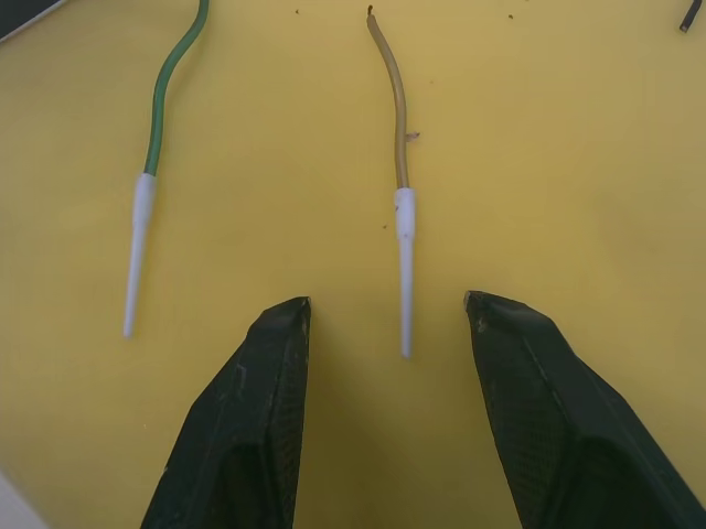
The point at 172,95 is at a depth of 132 millimetres.
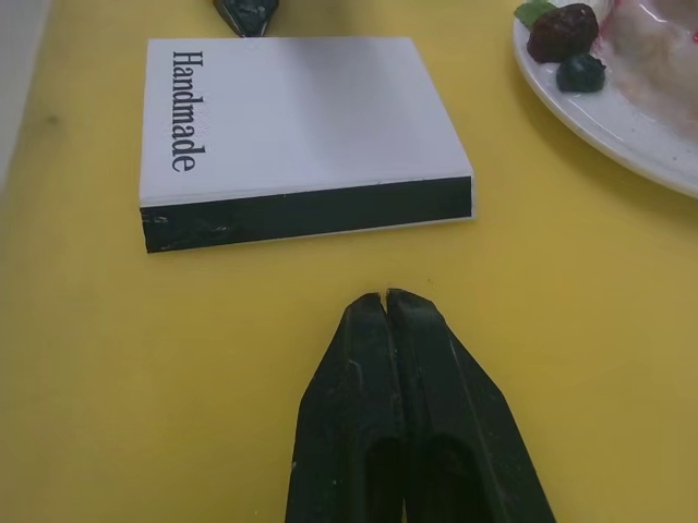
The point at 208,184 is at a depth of 102 millimetres.
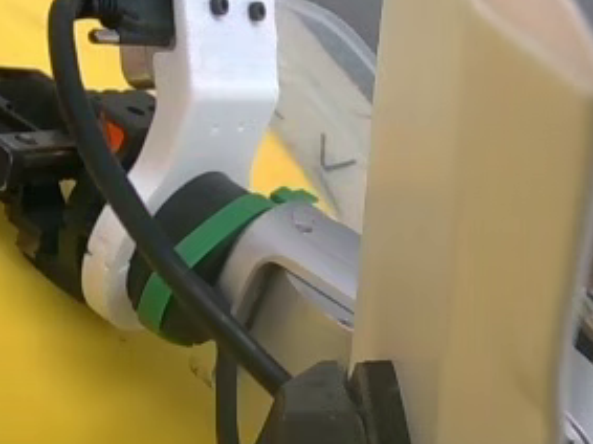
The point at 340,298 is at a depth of 211 millimetres.
